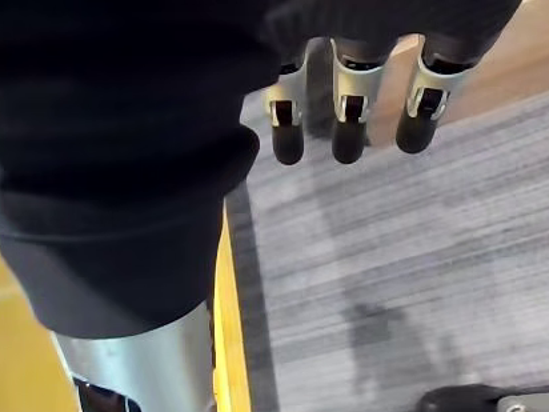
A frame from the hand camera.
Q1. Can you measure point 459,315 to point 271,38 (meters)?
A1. 0.58 meters

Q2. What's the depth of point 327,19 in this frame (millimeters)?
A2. I'd say 64 millimeters.

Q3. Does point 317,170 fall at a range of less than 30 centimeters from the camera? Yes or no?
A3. no

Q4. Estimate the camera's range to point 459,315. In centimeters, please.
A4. Approximately 55 centimeters.

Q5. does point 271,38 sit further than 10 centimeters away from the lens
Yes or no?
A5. no

